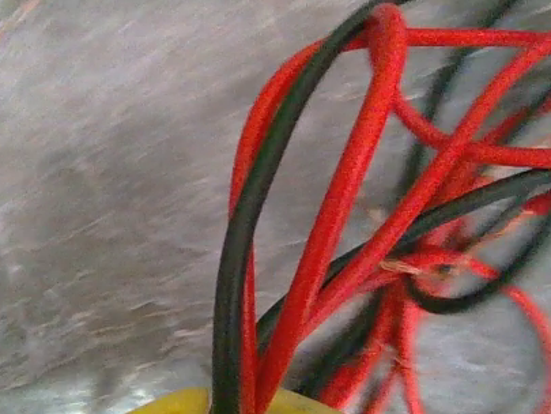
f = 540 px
1. Say the depth of the surface at (93, 10). Use millimeters. Leave out the unit.
110
2. Can you measure the surface at (229, 142) to the surface at (535, 40) in millimeters? Leave out the unit.
76
3. From the camera, how far is the surface at (499, 51) in millimeters? Leave out the unit.
142
4. Who is nearer to the camera, the surface at (116, 74) or the surface at (438, 71)?
surface at (116, 74)
5. Quick one: depth of the surface at (229, 142) in millimeters? Leave out the unit.
122
6. Need depth of the surface at (295, 10) from the camera. Use millimeters. Leave out the unit.
124
7. depth from camera for the surface at (535, 40)
Use millimeters. Leave out the unit.
131
